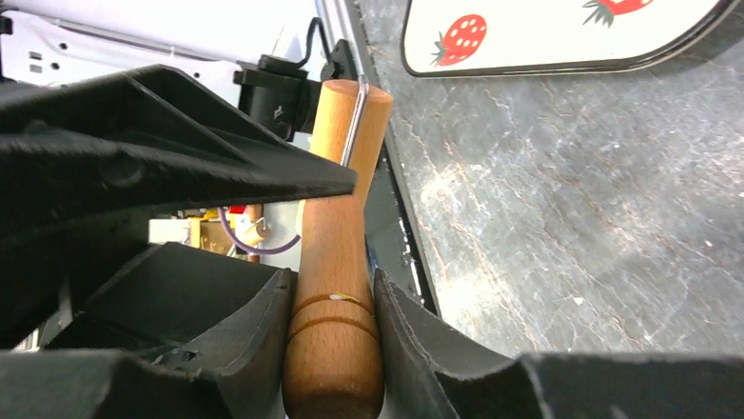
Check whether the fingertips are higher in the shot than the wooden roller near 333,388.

Yes.

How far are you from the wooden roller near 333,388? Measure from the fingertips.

5 centimeters away.

